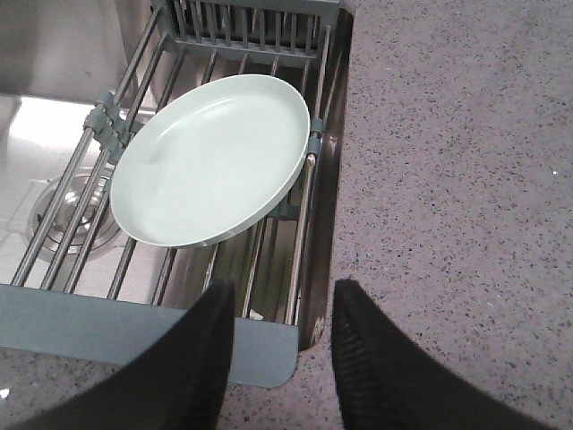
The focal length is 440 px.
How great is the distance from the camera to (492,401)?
0.219 feet

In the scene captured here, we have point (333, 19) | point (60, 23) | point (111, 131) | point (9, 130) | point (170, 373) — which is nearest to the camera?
point (170, 373)

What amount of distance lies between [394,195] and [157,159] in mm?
215

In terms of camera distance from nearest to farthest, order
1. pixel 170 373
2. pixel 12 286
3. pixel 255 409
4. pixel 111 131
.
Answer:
pixel 170 373
pixel 255 409
pixel 12 286
pixel 111 131

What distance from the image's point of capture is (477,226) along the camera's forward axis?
0.997 feet

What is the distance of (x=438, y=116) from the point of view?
0.357 meters

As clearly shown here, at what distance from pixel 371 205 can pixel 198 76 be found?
0.271m

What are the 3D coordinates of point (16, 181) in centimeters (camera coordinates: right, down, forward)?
(-34.1, -2.4, 55.8)

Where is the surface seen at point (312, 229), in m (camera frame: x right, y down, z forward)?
(0.018, 0.022, 0.328)

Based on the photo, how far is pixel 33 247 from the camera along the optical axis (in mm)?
314

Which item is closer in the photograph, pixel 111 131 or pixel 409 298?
pixel 409 298

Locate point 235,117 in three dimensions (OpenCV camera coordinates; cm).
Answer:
(-4.9, -7.7, 40.8)

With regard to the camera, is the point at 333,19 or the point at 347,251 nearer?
the point at 347,251

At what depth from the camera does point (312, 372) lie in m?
0.255

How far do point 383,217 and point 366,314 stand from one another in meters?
0.215

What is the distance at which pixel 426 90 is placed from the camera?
14.62 inches

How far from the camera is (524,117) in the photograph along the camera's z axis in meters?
0.356

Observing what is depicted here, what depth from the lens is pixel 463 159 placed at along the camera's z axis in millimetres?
334

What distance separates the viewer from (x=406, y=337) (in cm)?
8.8

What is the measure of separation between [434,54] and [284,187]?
0.201 meters

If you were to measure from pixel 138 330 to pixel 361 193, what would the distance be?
0.567 ft

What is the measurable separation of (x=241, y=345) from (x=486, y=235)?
0.587ft

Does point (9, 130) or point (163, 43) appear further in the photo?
point (9, 130)
